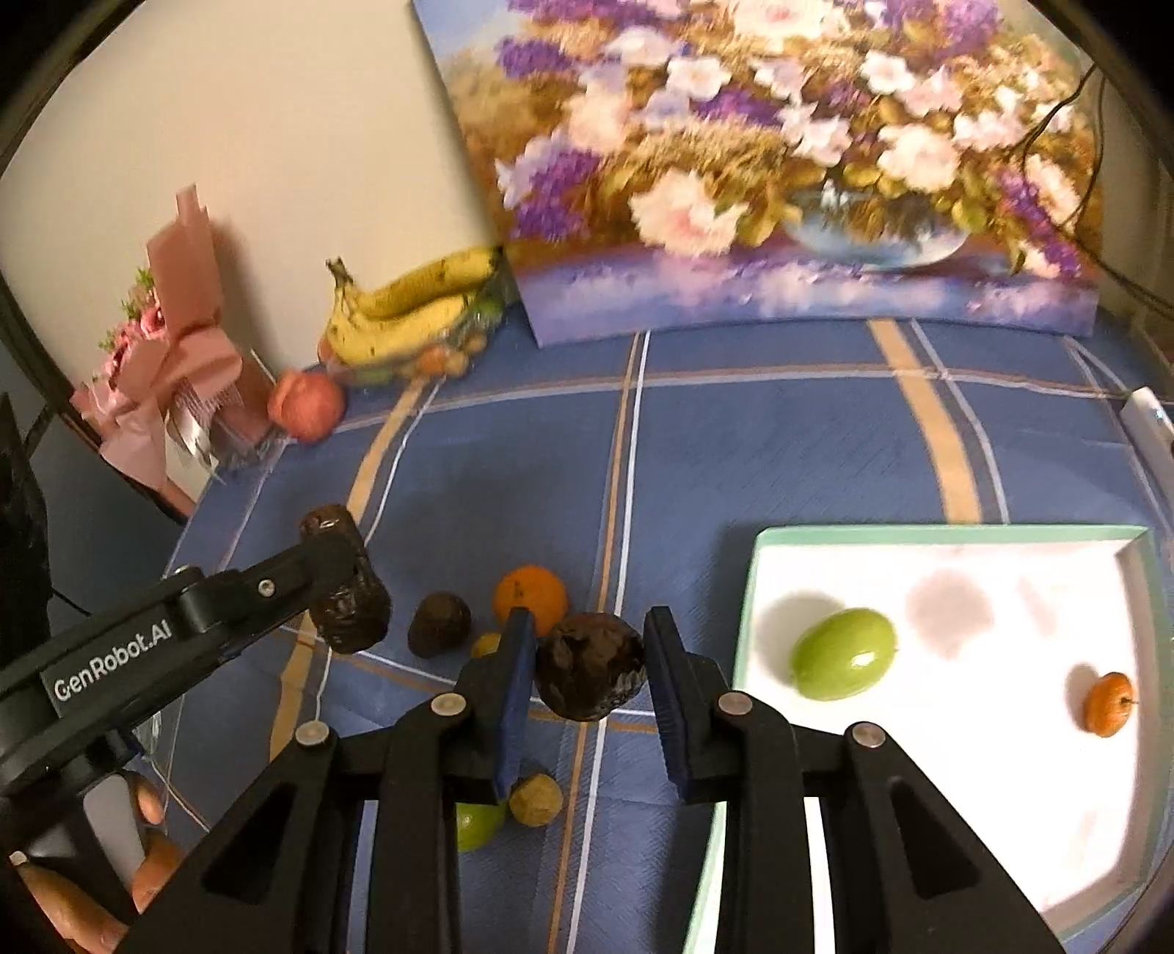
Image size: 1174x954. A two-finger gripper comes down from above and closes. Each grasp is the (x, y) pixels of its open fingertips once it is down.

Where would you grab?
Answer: [[421, 687], [468, 574]]

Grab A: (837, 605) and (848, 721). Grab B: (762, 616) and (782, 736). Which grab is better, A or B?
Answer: A

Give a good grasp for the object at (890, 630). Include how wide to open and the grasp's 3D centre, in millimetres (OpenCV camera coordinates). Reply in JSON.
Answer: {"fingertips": [[825, 605], [845, 724]], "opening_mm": 59, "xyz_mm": [115, 73, 173]}

